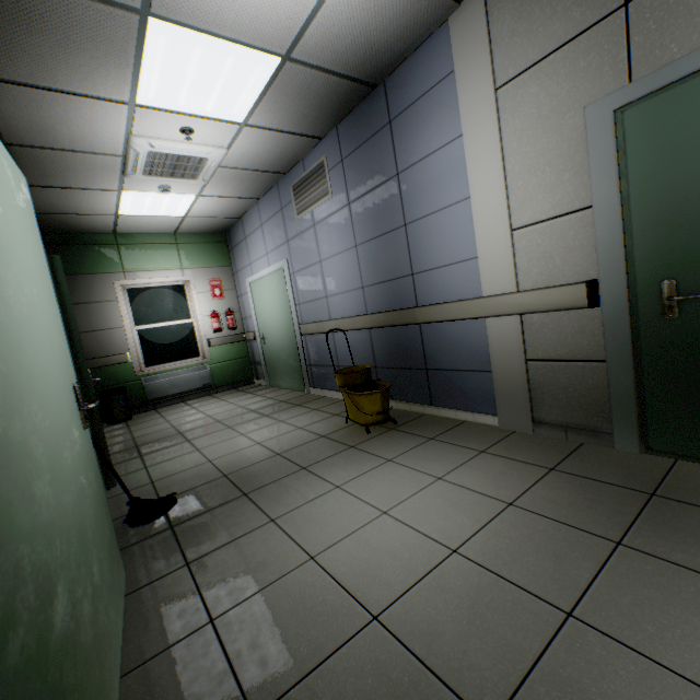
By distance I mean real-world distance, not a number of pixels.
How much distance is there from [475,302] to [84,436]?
2.76m

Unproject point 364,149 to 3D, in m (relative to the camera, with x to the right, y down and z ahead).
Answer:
(0.16, -2.12, 3.70)

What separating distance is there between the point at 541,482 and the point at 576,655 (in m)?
1.09

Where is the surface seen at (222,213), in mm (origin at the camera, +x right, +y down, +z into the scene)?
(-2270, -2426, 6234)

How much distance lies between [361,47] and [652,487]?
3676mm

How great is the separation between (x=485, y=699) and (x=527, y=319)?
7.50 feet

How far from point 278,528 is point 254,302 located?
17.8 ft

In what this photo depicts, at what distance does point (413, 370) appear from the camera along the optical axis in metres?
3.76

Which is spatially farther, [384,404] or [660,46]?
[384,404]

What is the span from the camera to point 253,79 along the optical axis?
300 centimetres

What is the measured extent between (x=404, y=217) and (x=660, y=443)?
2.67 metres

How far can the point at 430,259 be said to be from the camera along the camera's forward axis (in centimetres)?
330

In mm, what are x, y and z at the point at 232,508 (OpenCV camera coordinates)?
(-814, 1095, 2424)

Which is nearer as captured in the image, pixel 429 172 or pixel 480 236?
pixel 480 236

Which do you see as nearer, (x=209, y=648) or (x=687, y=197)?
(x=209, y=648)

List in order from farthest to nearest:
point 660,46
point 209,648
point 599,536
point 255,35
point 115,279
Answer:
1. point 115,279
2. point 255,35
3. point 660,46
4. point 599,536
5. point 209,648

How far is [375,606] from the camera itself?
143 centimetres

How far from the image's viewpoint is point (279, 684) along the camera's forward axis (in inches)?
46.7

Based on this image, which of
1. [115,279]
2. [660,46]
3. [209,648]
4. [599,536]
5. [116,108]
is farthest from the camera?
[115,279]

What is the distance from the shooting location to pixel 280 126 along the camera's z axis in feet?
12.4

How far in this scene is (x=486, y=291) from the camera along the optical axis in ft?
9.45

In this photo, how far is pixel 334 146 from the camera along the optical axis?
4086 mm

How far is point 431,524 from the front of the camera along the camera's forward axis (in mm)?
1892
